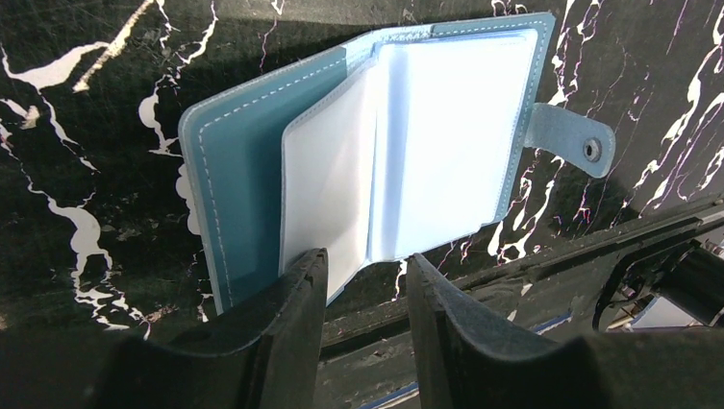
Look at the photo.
(1) I want to know how far the spot at pixel x=202, y=346 is from the camera. (Unit: cm) Digits only.
Solution: 6.8
(2) I want to know how far the spot at pixel x=637, y=240 is from the camera. (Unit: cm) Digits only.
Solution: 35.5
(3) I want to know how far the spot at pixel x=458, y=19 is from the camera. (Unit: cm) Digits only.
Solution: 15.2
(4) I want to know how far the spot at pixel x=162, y=173 is from the camera. (Unit: cm) Digits only.
Solution: 13.1
(5) I want to know how far the spot at pixel x=403, y=74 is from the camera. (Unit: cm) Digits only.
Solution: 14.3
